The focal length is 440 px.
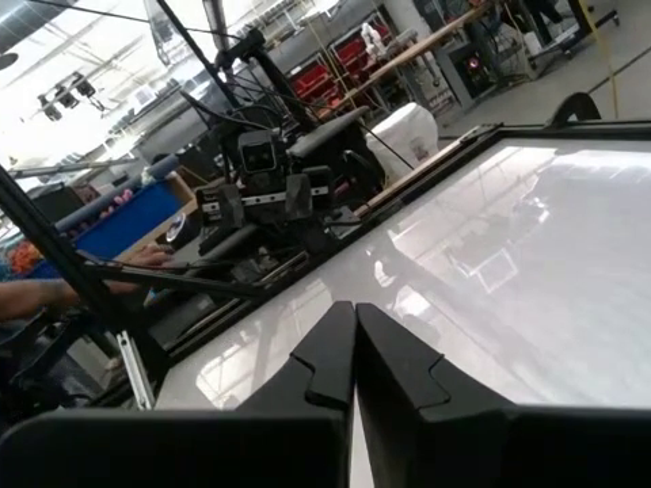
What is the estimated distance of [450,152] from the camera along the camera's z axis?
811 mm

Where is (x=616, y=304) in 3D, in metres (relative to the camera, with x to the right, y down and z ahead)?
(0.207, 0.043, 0.320)

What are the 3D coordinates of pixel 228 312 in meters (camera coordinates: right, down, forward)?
(-0.177, 0.125, 0.803)

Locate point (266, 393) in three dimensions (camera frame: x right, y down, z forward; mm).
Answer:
(-8, 21, 62)

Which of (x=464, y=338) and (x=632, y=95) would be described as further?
(x=632, y=95)

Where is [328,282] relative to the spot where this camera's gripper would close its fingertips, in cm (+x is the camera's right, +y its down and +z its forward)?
(-0.3, 3.9, 56.7)

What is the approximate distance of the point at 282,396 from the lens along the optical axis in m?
0.06

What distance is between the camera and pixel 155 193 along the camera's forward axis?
2288 mm

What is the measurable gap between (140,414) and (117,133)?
504.5cm

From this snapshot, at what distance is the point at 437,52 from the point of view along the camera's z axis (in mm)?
4543

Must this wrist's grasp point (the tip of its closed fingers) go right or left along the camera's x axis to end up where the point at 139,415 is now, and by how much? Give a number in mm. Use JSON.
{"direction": "left", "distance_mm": 22}

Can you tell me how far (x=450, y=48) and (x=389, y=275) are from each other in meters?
4.58

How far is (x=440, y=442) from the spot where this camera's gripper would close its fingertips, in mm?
56

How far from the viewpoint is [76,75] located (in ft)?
13.90

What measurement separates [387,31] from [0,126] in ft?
12.79

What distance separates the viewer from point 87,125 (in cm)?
435.8

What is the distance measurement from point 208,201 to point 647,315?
1.596ft

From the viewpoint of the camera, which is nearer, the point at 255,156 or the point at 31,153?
the point at 255,156

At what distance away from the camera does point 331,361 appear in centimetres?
7.3

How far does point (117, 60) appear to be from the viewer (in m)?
4.34

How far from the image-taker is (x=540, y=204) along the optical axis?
1.657ft

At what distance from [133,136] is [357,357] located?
16.367ft

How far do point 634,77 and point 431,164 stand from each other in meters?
2.91

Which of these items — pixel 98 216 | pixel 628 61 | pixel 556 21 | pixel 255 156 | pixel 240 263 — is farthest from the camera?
pixel 556 21

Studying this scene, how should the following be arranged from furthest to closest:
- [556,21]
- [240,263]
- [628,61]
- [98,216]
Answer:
[556,21] > [628,61] > [98,216] > [240,263]

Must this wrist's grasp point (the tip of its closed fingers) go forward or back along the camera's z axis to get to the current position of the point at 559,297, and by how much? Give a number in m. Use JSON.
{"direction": "forward", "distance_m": 0.252}

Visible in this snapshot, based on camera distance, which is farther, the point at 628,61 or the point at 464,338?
the point at 628,61
